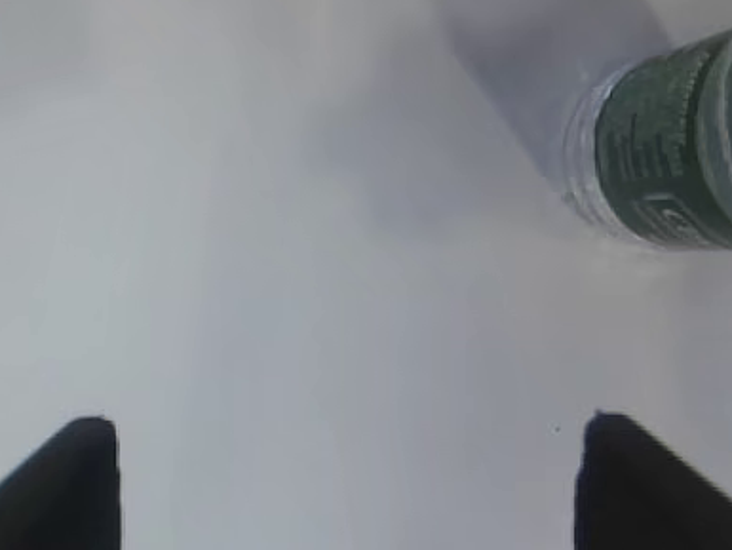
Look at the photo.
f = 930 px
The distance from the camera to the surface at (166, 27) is 10.5 in.
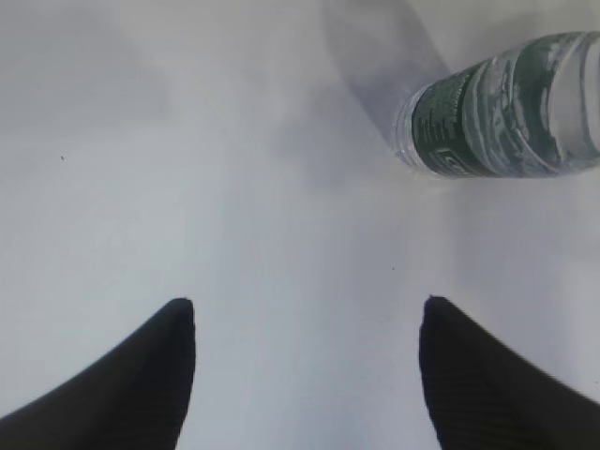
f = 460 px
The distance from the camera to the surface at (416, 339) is 11.6 in.
